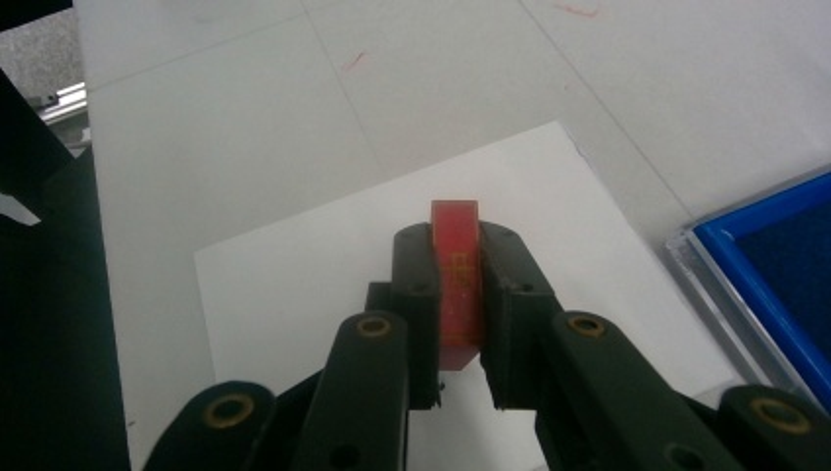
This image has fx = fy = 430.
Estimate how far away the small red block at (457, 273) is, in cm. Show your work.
Physical size ~ 3.9 cm
Edges: (453, 201), (464, 366)
Size in pixels = sqrt((464 - 453)**2 + (366 - 201)**2) = 165 px
Distance = focal length * physical size / size in pixels = 430 * 3.9 / 165 = 10.2 cm
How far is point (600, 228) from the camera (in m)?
0.149
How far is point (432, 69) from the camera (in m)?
0.184
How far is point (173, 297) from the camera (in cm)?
15.0
